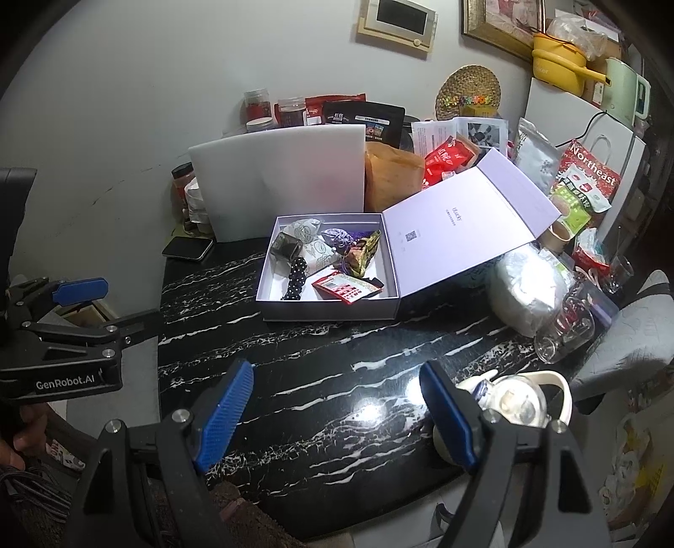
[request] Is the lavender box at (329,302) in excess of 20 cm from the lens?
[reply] yes
